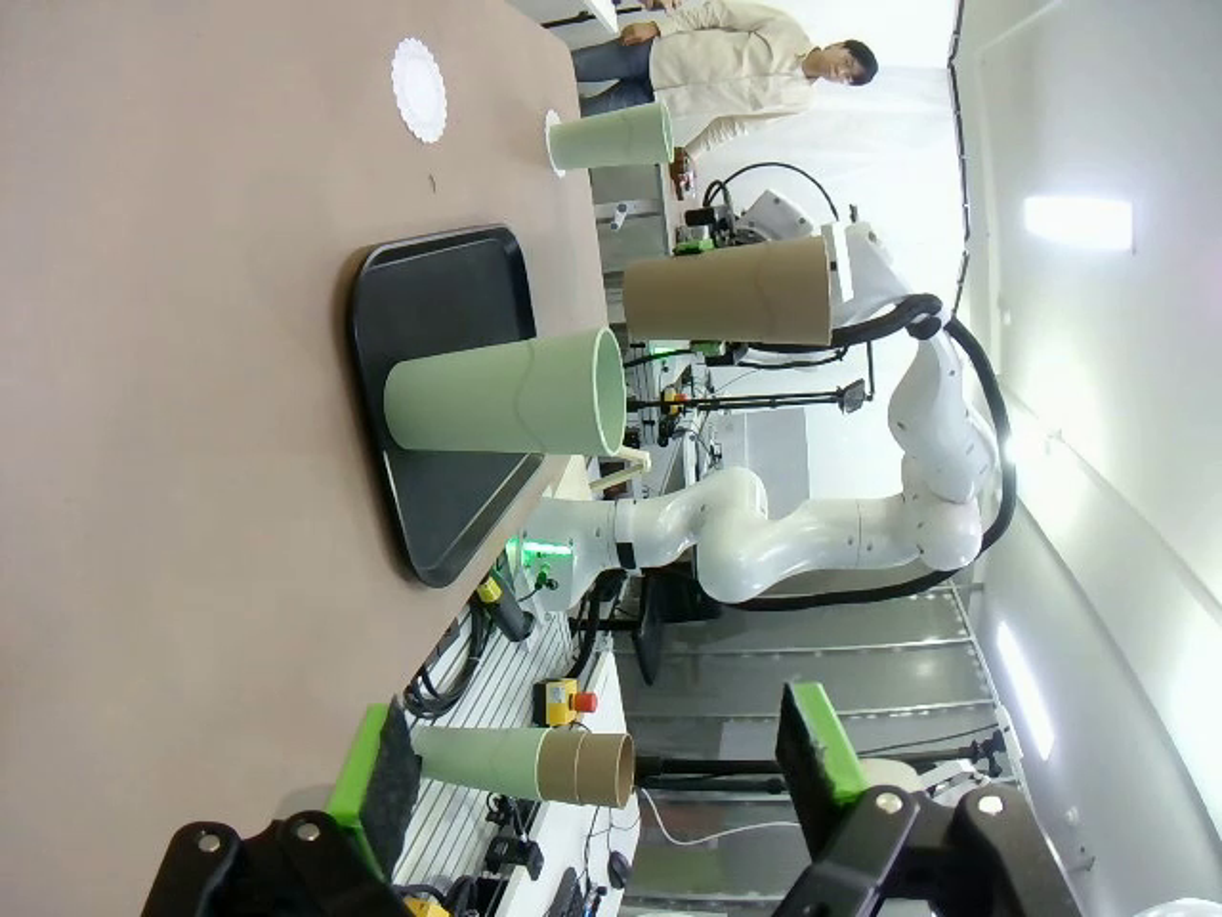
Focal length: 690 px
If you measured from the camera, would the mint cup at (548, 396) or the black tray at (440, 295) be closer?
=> mint cup
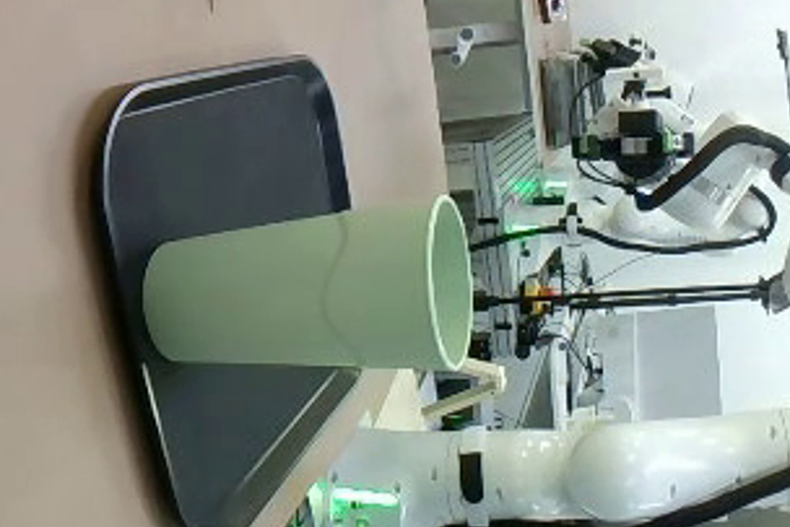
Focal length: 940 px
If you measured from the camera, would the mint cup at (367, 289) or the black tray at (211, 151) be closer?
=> mint cup
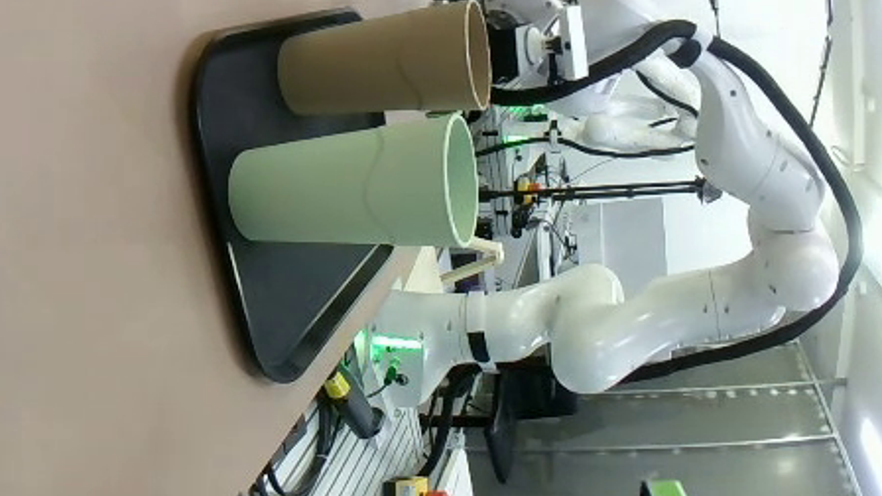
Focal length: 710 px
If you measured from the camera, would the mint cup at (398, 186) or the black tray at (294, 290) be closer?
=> mint cup
